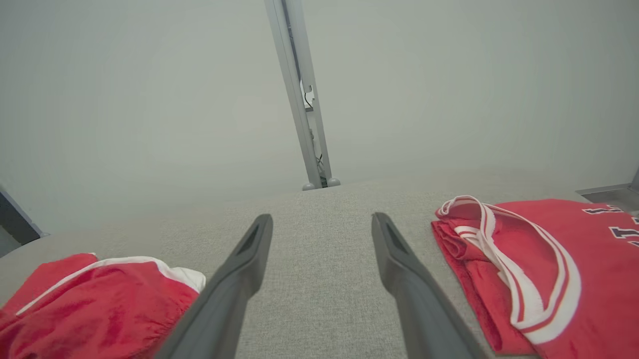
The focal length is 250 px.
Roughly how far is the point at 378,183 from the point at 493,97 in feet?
1.46

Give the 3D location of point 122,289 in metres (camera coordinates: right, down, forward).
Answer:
(-0.176, 0.080, 0.217)

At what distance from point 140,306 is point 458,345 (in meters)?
0.24

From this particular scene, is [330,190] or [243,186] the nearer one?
[330,190]

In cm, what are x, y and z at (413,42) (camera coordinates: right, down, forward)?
(21.3, -35.7, 55.2)

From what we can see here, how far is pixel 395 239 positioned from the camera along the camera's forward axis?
9.1 centimetres

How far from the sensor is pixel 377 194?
0.38m

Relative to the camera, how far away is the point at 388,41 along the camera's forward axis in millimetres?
553

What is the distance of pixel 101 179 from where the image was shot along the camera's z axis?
73.6 centimetres

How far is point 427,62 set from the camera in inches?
22.45

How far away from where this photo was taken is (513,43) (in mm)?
540

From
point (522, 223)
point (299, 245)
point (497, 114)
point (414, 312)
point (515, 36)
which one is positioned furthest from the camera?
point (497, 114)

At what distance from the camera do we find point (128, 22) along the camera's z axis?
1.757 ft

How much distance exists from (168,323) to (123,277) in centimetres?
7.1

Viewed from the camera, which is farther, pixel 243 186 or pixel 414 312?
pixel 243 186

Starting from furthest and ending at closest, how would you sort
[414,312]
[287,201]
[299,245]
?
[287,201]
[299,245]
[414,312]

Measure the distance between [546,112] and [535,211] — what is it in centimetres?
56.9

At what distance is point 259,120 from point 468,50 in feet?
1.73

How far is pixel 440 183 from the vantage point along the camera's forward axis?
1.252 feet

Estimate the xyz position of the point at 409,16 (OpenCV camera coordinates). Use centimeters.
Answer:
(19.7, -40.1, 52.7)

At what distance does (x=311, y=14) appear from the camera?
0.53 m

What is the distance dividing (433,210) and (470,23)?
0.49m

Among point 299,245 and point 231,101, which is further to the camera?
point 231,101
